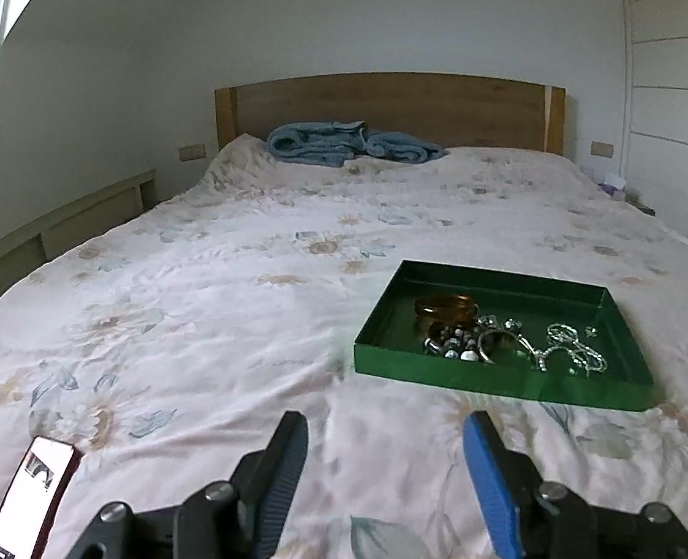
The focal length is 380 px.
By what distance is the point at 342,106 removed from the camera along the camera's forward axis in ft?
5.722

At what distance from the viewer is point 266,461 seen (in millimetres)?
85

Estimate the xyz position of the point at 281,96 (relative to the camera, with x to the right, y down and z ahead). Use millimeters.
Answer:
(-336, -938, 1753)

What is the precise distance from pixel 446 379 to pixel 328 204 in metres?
0.777

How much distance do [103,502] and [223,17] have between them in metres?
2.212

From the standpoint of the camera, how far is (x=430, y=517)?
20.9 cm

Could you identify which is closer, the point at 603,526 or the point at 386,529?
the point at 603,526

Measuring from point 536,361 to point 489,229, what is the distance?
467 millimetres

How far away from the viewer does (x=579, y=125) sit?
1.720 metres

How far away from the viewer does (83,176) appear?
4.464 ft

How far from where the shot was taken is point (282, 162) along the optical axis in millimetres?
1516

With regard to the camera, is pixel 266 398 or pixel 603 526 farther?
pixel 266 398

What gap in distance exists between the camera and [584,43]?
4.924ft

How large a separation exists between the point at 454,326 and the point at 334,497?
9.61 inches

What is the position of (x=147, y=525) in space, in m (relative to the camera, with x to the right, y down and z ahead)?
(-0.047, 0.053, 0.063)

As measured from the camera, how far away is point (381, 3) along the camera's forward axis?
5.181ft
